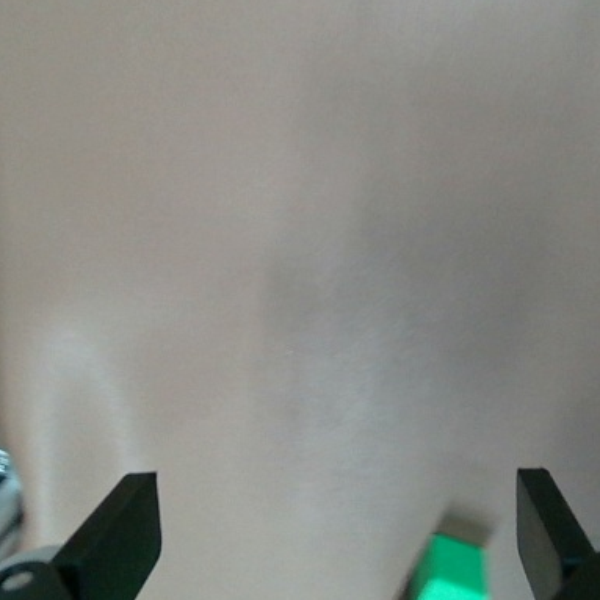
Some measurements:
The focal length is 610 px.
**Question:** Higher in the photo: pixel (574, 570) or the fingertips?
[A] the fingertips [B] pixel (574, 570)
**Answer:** [A]

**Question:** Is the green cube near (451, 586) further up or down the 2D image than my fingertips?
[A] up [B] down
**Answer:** [B]

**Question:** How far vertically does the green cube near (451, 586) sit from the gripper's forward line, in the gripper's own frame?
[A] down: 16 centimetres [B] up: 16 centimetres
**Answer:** [A]

